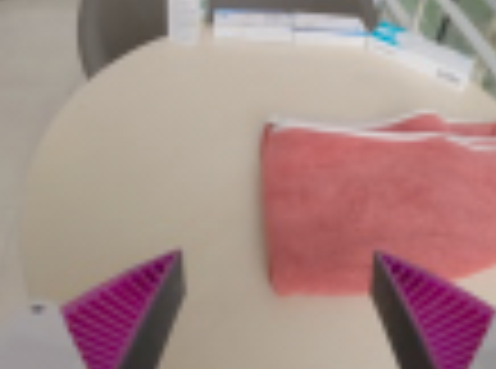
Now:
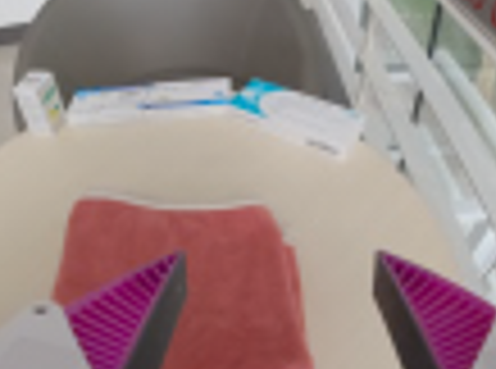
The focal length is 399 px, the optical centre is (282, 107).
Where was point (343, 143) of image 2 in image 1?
[464, 75]
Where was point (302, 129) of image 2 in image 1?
[433, 62]
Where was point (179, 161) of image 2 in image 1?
[338, 75]
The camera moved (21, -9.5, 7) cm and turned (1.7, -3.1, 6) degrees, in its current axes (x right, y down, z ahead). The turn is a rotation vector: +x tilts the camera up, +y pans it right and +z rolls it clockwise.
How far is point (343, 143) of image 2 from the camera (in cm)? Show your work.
Match in image 1: (464, 75)
Lens distortion: too large to triangulate
Depth by eye: about 43.2 cm
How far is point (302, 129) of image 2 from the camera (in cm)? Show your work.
Match in image 1: (433, 62)
Lens distortion: too large to triangulate
Depth by eye: about 44.8 cm
